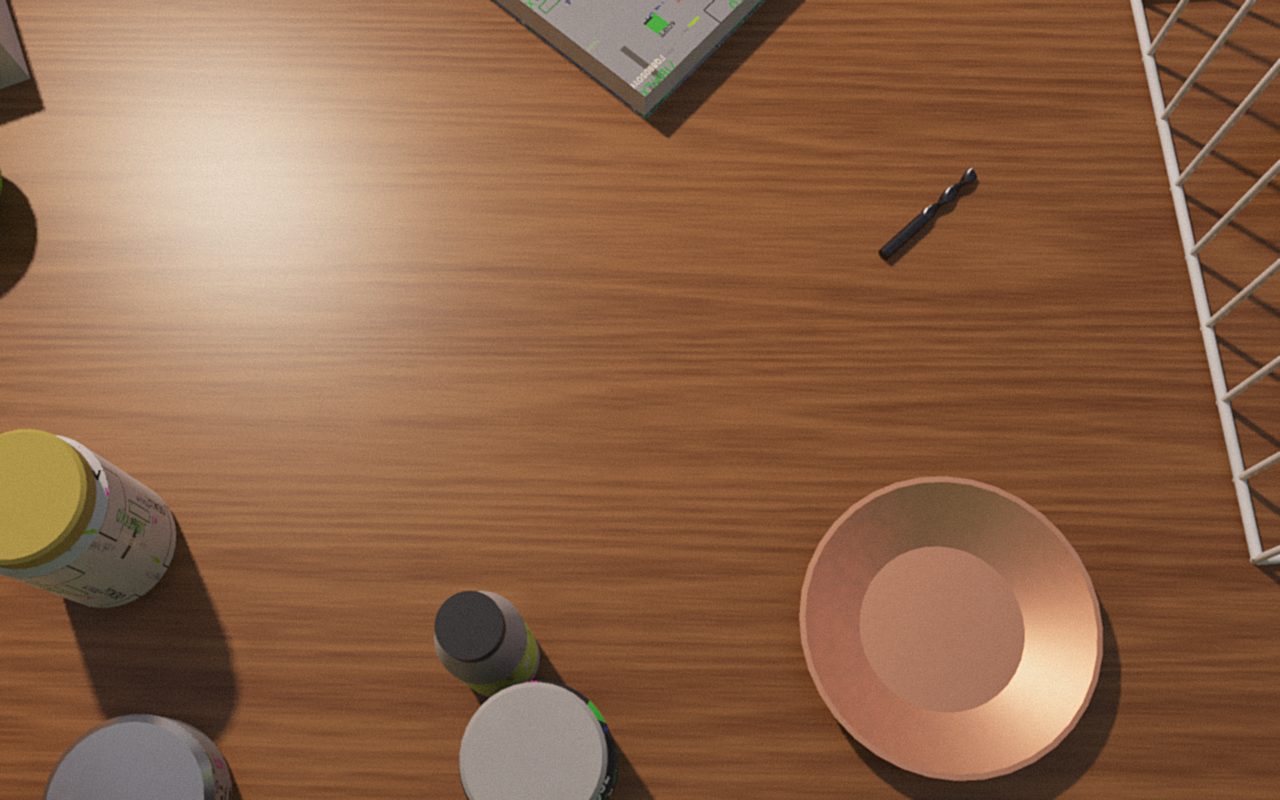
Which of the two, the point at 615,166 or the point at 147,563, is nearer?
the point at 147,563

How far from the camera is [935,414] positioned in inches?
27.62

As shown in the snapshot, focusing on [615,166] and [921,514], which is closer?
[921,514]

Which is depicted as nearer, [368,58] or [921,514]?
[921,514]

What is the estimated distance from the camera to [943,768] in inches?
24.44

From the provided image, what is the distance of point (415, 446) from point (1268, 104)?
21.90 inches

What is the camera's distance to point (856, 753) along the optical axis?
2.113ft

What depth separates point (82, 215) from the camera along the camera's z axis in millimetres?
742

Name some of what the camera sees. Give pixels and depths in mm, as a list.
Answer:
- plate (951, 628): 660 mm

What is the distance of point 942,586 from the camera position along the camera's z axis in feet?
2.19

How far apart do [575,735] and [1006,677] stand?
0.25 meters

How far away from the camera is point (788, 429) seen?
699mm

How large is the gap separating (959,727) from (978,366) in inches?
7.98

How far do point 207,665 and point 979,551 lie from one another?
16.42 inches

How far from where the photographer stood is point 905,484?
66.5 centimetres

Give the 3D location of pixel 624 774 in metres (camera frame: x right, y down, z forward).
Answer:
(-0.008, 0.193, 0.641)

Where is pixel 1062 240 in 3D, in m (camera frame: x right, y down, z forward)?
(0.250, -0.094, 0.735)

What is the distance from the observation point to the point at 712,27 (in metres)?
0.75
